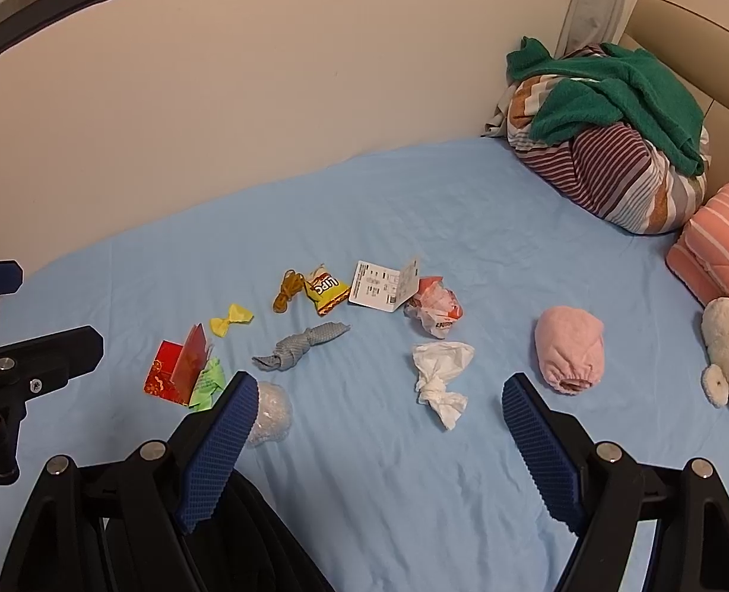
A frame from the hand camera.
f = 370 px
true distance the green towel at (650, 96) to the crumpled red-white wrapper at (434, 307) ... 74.9 cm
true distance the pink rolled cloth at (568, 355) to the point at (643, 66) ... 83.1 cm
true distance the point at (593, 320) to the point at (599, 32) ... 93.2 cm
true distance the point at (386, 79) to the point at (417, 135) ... 19.5 cm
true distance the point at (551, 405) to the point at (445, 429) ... 15.9 cm
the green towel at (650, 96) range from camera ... 56.5 cm
